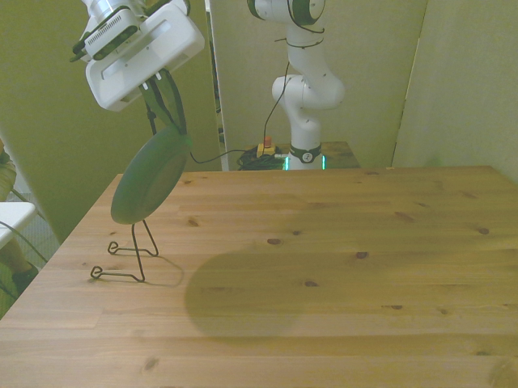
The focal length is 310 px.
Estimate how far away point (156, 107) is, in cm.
48.7
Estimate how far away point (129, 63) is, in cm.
48.2
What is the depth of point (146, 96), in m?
0.490
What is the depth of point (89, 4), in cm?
46.3
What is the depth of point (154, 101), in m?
0.487
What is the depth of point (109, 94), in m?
0.497
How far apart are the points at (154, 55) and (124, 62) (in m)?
0.055
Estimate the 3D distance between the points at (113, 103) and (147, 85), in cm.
6.8
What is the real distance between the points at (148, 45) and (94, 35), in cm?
8.3
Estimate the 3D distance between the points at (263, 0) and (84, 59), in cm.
50.9
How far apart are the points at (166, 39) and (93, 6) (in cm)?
11.5
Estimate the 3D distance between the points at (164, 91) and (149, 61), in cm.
4.8
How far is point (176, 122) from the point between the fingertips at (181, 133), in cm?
2.0
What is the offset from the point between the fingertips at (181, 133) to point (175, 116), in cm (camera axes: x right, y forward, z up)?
-0.7, -1.3, 2.4
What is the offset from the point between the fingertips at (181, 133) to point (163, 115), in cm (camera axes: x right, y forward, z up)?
-2.6, -0.8, 2.6
